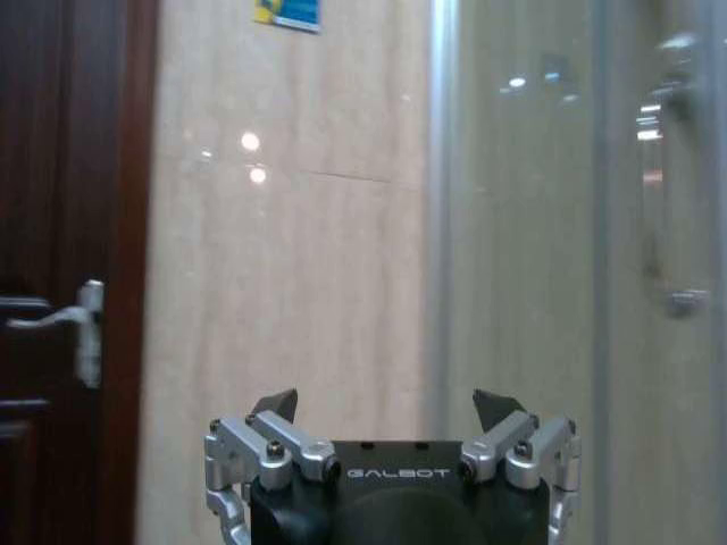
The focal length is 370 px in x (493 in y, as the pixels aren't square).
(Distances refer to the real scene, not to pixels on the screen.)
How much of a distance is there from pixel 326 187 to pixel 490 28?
42.3cm

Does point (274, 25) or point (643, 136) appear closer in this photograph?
point (643, 136)

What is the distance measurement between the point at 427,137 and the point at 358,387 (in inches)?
16.14

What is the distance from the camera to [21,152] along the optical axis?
2.233 feet

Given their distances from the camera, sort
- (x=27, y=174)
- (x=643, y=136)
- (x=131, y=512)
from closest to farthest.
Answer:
(x=643, y=136)
(x=131, y=512)
(x=27, y=174)

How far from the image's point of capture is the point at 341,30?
73.9 centimetres

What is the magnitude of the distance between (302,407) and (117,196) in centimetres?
42.2

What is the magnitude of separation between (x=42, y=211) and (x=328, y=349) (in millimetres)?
566

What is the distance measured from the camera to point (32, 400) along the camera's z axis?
0.68 metres

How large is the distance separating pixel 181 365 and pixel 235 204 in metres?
0.23

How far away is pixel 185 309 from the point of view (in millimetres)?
650

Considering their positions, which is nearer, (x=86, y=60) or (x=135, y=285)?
(x=135, y=285)

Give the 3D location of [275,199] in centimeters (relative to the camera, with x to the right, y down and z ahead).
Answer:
(-17.0, -11.3, 69.5)

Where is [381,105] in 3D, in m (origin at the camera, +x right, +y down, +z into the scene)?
(0.031, -0.266, 0.753)

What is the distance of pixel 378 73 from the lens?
755 millimetres

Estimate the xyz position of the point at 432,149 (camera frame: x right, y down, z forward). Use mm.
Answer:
(137, -202, 765)

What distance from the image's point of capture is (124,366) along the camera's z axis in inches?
23.95

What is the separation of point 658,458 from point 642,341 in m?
0.08

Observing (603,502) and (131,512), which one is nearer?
(603,502)

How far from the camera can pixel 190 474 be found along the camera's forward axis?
64.6 centimetres

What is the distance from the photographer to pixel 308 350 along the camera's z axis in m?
0.70

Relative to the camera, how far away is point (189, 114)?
0.66 metres

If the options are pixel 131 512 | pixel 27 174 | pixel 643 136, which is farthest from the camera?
pixel 27 174
